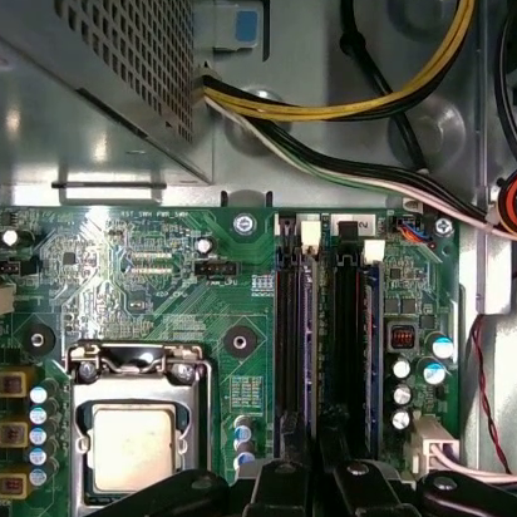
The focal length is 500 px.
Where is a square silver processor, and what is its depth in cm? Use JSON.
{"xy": [133, 436], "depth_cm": 17.7}
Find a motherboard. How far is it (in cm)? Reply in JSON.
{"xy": [79, 354], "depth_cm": 18.0}
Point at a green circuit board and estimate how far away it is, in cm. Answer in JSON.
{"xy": [99, 272], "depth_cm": 18.3}
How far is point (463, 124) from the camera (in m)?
0.190
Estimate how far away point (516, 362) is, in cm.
19.5
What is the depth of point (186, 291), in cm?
18.2
